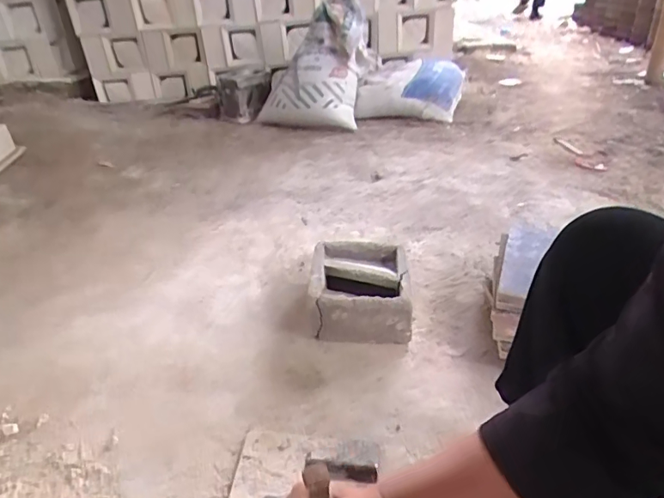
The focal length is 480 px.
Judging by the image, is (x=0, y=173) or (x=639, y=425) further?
(x=0, y=173)

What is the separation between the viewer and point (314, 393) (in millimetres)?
839

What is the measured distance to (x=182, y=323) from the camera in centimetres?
98.7

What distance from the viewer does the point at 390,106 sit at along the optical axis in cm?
251.8

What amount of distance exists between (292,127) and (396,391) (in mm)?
1627

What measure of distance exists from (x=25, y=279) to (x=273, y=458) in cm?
67.4

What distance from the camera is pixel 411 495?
1.241 ft

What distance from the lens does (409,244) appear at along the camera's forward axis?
1247 millimetres

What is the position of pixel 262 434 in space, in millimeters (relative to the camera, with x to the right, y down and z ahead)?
(-109, 291, 757)

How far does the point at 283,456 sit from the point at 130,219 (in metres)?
0.839

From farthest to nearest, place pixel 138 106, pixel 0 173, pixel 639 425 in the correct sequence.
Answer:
pixel 138 106 > pixel 0 173 > pixel 639 425

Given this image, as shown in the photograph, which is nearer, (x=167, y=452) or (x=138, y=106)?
(x=167, y=452)

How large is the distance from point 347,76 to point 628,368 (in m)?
2.157

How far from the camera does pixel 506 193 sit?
1.471m

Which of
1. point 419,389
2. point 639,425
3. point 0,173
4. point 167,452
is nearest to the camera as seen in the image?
point 639,425

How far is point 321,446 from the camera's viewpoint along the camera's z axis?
73.8 centimetres

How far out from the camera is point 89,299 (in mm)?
1006

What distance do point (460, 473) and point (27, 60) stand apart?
2104 millimetres

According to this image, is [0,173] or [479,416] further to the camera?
[0,173]

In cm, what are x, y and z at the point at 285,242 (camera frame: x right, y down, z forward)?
(-11.8, -1.6, 122.2)

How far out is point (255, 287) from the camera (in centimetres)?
107.7

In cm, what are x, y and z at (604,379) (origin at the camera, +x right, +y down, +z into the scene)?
(20.3, 9.7, 35.9)

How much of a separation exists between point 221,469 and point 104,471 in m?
0.174
